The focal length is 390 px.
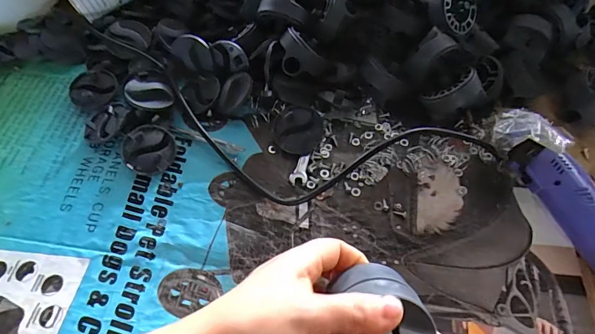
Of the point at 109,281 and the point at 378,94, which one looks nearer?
the point at 109,281

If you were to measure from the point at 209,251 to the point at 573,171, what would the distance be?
35.7cm

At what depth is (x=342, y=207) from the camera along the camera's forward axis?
405 mm

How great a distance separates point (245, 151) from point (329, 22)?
19.3cm

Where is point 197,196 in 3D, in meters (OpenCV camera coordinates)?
(-0.107, 0.032, 0.411)

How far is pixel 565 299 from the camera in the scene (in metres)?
0.35

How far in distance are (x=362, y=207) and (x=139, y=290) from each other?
0.23 m

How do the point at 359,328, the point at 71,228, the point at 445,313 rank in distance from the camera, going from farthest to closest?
the point at 71,228 > the point at 445,313 > the point at 359,328

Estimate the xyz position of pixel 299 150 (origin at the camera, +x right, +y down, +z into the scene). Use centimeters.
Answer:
(0.2, -1.9, 43.4)

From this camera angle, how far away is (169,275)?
0.36m

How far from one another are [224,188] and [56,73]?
303 millimetres

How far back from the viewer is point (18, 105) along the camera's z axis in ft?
1.57

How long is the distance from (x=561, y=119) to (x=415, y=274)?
28.9cm

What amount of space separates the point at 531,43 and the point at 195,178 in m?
0.45

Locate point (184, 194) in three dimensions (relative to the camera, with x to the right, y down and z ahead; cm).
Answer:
(-12.0, 3.0, 41.2)

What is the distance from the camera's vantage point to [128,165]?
41.8 centimetres

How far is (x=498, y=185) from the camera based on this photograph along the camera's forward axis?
42.0 cm

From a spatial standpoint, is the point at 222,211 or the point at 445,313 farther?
the point at 222,211

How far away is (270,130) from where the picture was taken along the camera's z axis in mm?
445

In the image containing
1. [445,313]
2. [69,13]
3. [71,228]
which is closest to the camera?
[445,313]

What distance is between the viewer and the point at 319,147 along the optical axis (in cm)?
44.0

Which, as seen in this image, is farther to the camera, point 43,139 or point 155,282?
point 43,139

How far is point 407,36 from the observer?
499mm
